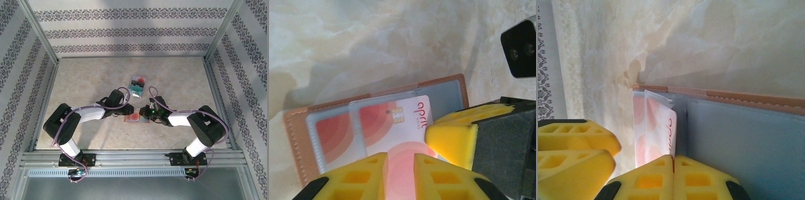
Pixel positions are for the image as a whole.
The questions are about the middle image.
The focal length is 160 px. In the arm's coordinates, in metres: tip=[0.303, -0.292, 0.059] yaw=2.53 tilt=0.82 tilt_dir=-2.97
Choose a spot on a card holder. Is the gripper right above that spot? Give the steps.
Card holder: at (446, 93)
Where the gripper would land: (378, 152)
Gap right in the picture ≈ 0.065 m
Gap up in the picture ≈ 0.046 m
Picture right, in the arm's axes = (cos(yaw), sin(yaw)) = (cos(2.53), sin(2.53)) = (-0.819, 0.574)
Picture up, in the arm's axes = (-sin(yaw), cos(yaw)) = (-0.574, -0.819)
Move = gap right · picture right + gap up · picture up = 0.065 · (-0.819, 0.574) + 0.046 · (-0.574, -0.819) = (-0.080, 0.000) m
New position = tip + move = (0.303, -0.292) + (-0.080, 0.000) = (0.223, -0.292) m
Length of the move = √((-0.080)² + 0.000²) = 0.080 m
Lined up (within 0.02 m)? 0.080 ≥ 0.02, so no
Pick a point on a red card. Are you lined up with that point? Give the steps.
Red card: at (394, 125)
Where the gripper would land: (378, 152)
Gap right in the picture ≈ 0.011 m
Gap up in the picture ≈ 0.019 m
Picture right, in the arm's axes = (cos(yaw), sin(yaw)) = (cos(2.53), sin(2.53)) = (-0.819, 0.574)
Picture up, in the arm's axes = (-sin(yaw), cos(yaw)) = (-0.574, -0.819)
Move = gap right · picture right + gap up · picture up = 0.011 · (-0.819, 0.574) + 0.019 · (-0.574, -0.819) = (-0.020, -0.009) m
New position = tip + move = (0.303, -0.292) + (-0.020, -0.009) = (0.283, -0.301) m
Length of the move = √((-0.020)² + (-0.009)²) = 0.022 m
Lined up (within 0.02 m)? 0.022 ≥ 0.02, so no
